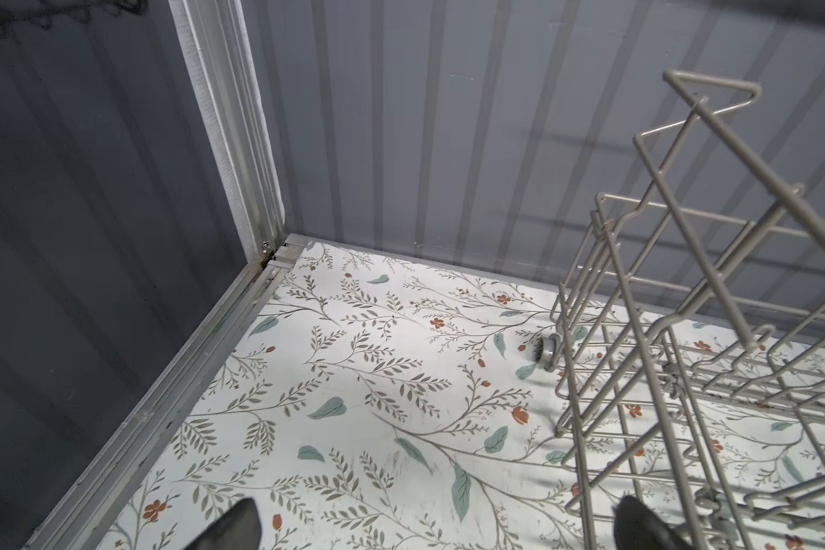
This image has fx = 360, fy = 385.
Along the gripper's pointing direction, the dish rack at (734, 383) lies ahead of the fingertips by 25 cm.
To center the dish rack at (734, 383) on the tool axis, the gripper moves 32 cm to the right and 15 cm down.
